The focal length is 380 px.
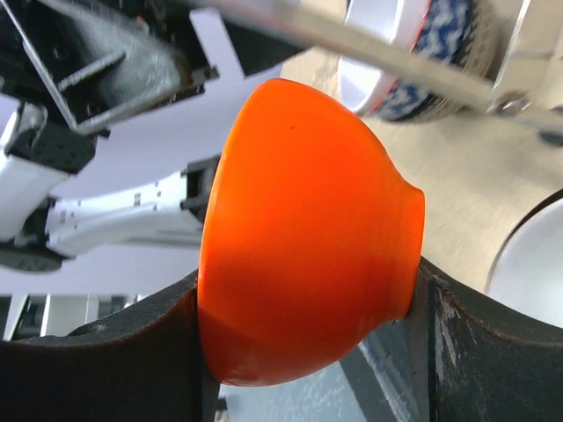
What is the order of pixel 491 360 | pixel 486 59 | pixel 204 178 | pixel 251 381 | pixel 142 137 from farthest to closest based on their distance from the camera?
pixel 142 137
pixel 204 178
pixel 486 59
pixel 251 381
pixel 491 360

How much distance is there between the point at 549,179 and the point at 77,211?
1.703ft

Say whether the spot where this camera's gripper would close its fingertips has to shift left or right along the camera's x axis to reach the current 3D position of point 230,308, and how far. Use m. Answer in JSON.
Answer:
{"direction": "left", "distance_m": 0.026}

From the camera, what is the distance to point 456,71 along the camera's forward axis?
163 millimetres

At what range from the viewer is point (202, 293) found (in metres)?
0.10

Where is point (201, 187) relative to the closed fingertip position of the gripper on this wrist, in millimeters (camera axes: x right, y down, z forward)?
(-110, -46, 327)

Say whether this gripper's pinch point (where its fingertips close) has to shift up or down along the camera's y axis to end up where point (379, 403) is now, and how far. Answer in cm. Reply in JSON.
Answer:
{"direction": "down", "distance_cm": 15.7}

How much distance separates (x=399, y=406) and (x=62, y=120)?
0.36 m

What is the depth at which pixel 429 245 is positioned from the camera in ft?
1.01

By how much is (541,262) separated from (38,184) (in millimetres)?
437

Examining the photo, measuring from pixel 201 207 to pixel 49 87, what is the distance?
0.892 feet

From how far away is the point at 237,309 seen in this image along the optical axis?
0.316 feet

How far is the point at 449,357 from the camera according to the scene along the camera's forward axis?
81 millimetres

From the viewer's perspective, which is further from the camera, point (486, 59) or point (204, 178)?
point (204, 178)

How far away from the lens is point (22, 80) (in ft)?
0.97

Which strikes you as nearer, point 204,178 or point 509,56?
point 509,56

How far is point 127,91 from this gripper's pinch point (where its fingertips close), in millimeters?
122

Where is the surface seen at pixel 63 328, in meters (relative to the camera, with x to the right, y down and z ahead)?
(-0.615, 0.334, 1.139)

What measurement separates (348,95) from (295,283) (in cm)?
21.6

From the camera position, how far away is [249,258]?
3.66 inches

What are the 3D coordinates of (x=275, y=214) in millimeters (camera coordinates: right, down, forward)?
(-1, 1, 94)

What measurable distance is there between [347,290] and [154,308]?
48mm

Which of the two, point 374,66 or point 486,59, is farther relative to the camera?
point 486,59

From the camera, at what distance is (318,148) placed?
102 mm

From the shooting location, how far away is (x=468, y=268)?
0.27 meters

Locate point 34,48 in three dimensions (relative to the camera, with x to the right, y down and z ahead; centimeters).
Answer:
(-11.8, -7.8, 19.7)

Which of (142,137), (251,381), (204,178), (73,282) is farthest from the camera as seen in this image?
(73,282)
